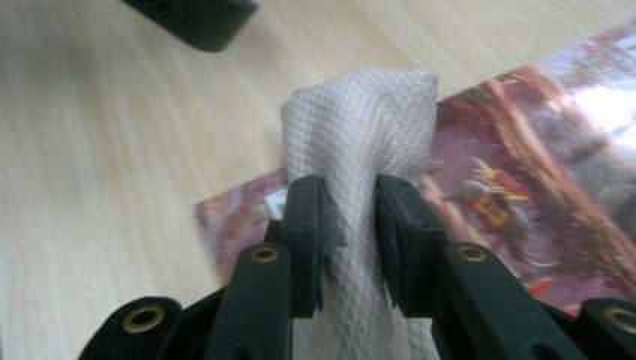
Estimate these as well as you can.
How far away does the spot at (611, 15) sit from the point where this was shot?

I'd estimate 17.8cm.

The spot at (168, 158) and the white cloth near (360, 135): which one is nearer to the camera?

The white cloth near (360, 135).

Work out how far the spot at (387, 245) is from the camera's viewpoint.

Looks like 7.5cm.

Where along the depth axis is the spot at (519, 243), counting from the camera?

Around 11.2cm.

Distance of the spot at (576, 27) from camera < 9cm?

no

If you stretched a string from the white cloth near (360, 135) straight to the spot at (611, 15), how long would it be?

Roughly 19.2cm in a straight line.

